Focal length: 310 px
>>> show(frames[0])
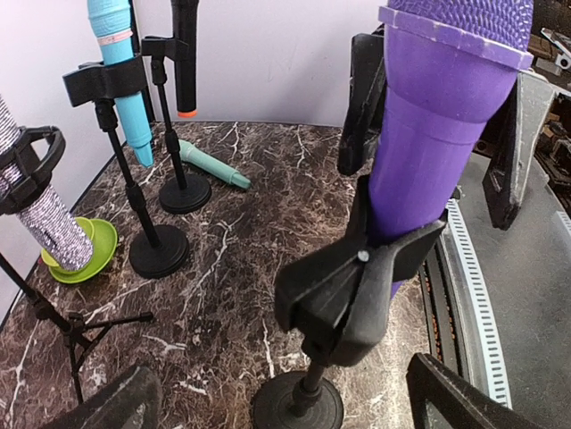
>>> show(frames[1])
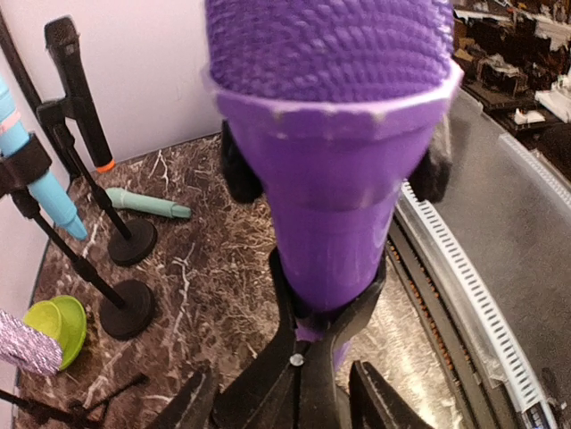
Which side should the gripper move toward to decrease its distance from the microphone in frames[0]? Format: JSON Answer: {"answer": "left"}
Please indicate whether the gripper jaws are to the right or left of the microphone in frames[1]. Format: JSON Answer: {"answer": "right"}
